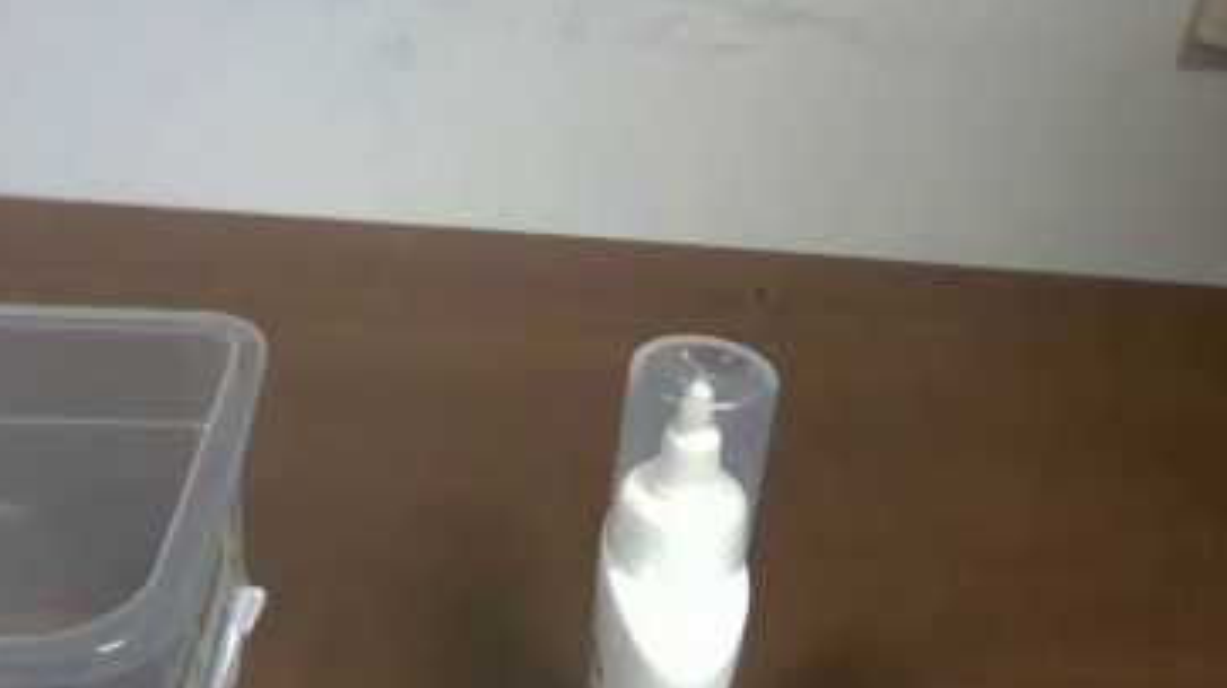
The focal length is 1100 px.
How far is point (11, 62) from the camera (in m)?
0.568
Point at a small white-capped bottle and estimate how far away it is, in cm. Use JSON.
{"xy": [696, 384], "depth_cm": 21.3}
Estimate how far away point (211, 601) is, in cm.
25.7
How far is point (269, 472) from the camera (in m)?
0.409
